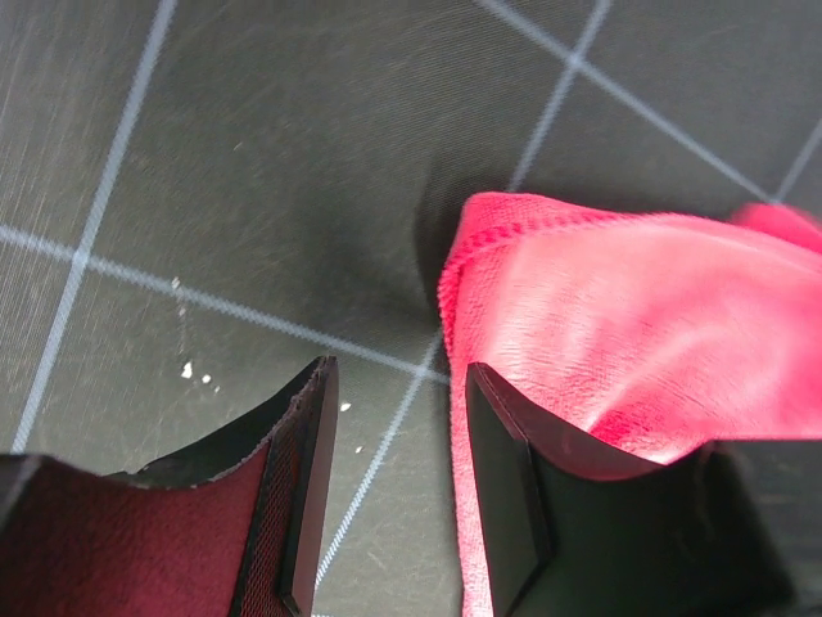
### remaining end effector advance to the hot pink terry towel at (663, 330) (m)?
0.023

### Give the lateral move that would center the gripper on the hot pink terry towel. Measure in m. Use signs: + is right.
+0.090

